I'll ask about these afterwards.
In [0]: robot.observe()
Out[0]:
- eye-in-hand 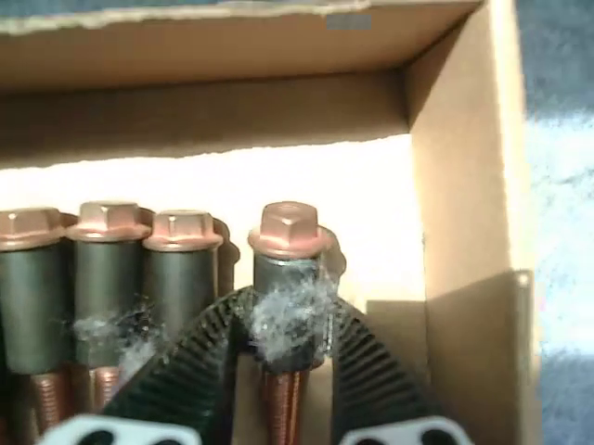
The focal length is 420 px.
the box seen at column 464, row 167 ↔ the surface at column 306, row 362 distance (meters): 0.062
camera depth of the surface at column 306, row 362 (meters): 0.109
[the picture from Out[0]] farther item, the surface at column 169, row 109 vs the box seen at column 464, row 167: surface at column 169, row 109
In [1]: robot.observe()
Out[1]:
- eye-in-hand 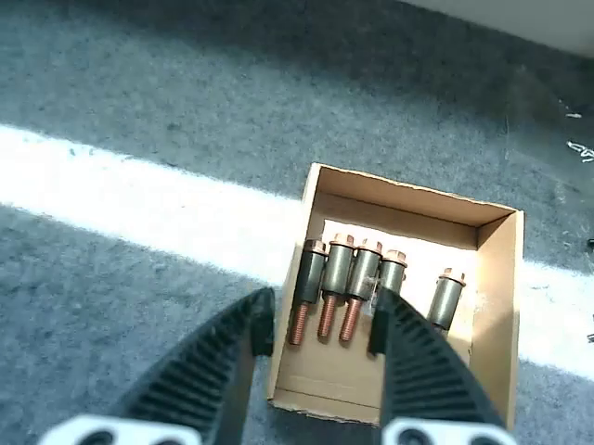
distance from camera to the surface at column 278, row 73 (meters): 0.346
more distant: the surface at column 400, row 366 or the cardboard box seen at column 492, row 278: cardboard box seen at column 492, row 278
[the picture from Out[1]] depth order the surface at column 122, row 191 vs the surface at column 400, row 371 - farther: surface at column 122, row 191
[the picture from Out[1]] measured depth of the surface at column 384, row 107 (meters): 0.352
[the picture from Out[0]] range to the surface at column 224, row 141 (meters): 0.124
